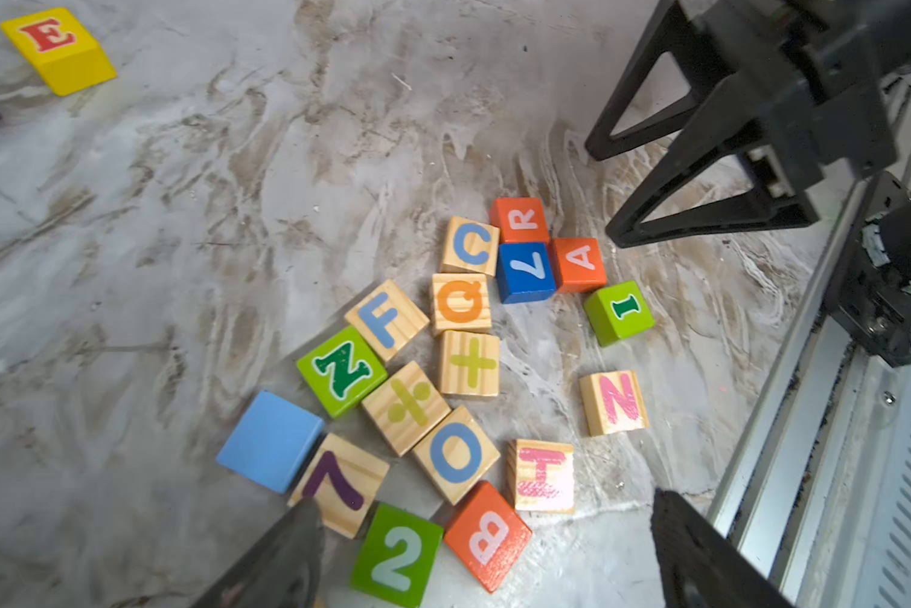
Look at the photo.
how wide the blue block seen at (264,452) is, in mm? Best guess: 30 mm.
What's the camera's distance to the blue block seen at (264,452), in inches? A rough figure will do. Estimated at 6 in.
